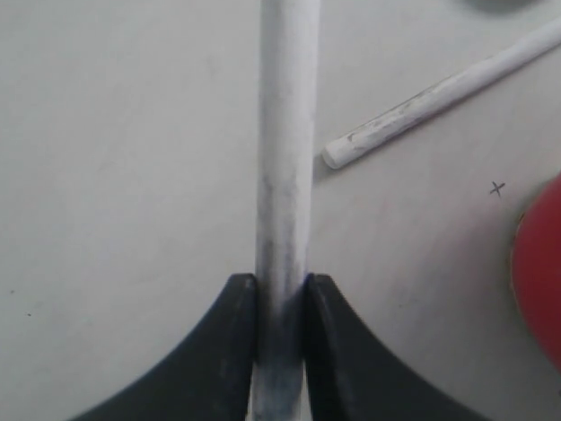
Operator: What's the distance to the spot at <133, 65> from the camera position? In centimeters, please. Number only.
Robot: 25.7
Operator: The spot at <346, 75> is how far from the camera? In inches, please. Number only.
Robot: 10.0
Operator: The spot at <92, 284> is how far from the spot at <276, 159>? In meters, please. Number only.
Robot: 0.190
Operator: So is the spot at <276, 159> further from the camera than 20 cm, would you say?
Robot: No.
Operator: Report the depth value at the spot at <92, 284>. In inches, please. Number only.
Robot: 10.0
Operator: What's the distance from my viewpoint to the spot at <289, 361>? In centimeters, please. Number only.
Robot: 11.1
